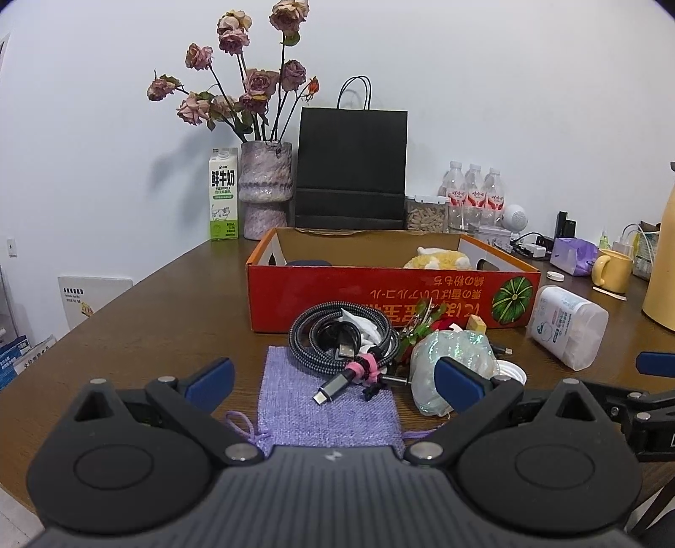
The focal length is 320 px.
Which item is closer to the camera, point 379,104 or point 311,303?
point 311,303

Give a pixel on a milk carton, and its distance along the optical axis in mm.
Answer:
(223, 200), 738 mm

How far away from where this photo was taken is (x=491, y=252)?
0.432 metres

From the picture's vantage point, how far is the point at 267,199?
715 millimetres

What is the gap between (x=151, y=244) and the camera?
0.876 metres

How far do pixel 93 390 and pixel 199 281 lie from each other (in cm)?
41.7

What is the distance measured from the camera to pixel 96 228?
2.808ft

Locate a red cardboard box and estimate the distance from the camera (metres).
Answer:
[392,298], 0.309 metres

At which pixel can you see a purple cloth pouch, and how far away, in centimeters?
(327, 408), 19.6 centimeters

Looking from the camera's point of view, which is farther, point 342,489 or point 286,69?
point 286,69

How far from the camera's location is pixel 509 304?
326 mm

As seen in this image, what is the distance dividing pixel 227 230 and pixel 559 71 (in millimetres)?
1173

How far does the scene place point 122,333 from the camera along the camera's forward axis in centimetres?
29.1

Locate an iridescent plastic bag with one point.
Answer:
(426, 369)

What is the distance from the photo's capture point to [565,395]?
0.073 metres

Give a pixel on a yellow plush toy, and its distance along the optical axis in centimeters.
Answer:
(438,258), 42.8 centimeters

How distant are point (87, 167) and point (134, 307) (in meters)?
0.849

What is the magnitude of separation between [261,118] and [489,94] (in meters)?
0.649

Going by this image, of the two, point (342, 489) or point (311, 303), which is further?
point (311, 303)

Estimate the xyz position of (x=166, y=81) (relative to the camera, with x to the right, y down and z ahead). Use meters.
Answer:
(-0.394, -0.468, 0.545)

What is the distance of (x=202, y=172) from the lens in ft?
2.655

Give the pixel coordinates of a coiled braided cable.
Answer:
[341, 341]

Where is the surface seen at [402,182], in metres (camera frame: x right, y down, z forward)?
(0.158, -0.234, 0.705)
